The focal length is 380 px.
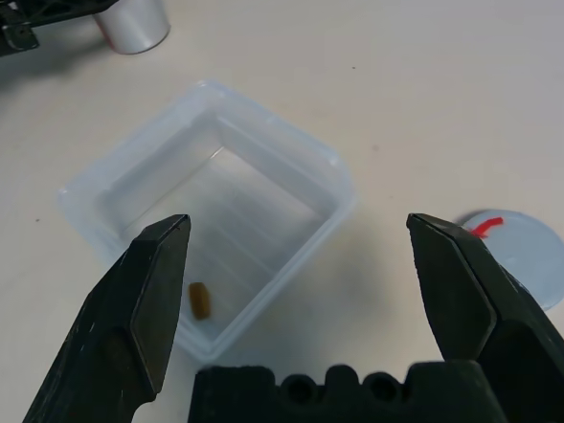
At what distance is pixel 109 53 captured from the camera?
30.9 centimetres

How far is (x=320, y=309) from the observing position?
172mm

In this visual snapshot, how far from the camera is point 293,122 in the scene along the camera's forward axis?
0.785ft

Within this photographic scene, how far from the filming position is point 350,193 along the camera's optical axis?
20.3cm

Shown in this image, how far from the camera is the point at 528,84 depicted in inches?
9.18

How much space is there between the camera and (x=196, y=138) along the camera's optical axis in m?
0.223

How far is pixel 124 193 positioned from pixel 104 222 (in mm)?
19

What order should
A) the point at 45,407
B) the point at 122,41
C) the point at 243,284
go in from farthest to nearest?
1. the point at 122,41
2. the point at 243,284
3. the point at 45,407

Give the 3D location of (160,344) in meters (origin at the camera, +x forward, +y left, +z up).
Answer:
(0.090, 0.029, -0.032)

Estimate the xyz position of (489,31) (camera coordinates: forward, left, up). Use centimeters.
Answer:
(26.6, -14.7, 12.8)

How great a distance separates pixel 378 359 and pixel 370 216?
0.070 meters

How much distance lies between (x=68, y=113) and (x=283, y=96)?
0.522 feet

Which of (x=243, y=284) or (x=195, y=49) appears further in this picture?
(x=195, y=49)

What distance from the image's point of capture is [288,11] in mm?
311

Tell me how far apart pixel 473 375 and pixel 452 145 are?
17.8 cm

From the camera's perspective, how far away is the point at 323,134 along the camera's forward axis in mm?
231

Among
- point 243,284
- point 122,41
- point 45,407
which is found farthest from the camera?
point 122,41

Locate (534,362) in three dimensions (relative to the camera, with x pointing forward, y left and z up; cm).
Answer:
(7.3, -4.8, -2.9)

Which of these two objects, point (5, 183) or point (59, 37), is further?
point (59, 37)

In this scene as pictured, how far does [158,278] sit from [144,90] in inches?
8.78

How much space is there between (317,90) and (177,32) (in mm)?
147

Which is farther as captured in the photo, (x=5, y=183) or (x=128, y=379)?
(x=5, y=183)

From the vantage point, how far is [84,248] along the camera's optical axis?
0.660 feet
